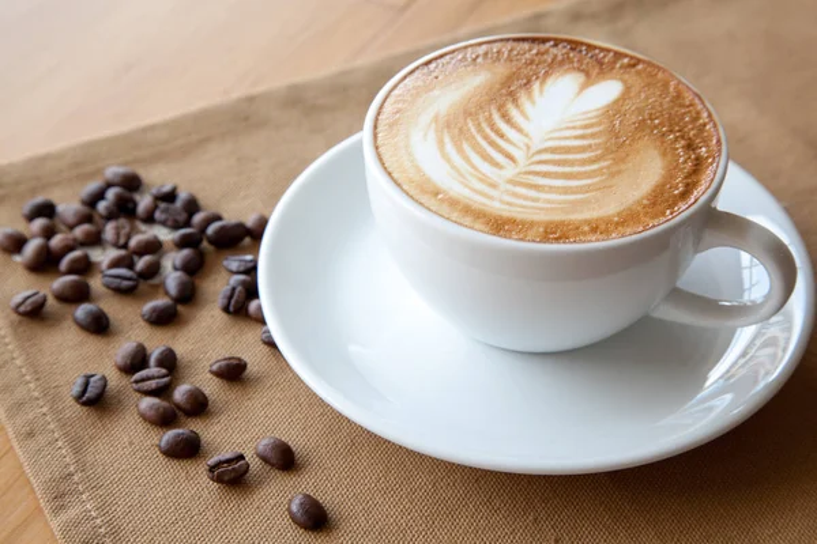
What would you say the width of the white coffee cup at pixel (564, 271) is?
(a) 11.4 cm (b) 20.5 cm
a
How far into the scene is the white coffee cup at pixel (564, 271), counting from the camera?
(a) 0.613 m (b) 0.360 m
b
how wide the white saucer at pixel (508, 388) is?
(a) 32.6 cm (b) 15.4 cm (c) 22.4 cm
b
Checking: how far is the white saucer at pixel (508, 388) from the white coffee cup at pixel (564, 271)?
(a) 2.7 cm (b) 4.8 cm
b
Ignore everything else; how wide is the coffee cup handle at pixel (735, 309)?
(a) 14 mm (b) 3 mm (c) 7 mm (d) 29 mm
d
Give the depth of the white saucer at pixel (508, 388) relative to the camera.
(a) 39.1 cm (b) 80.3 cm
a
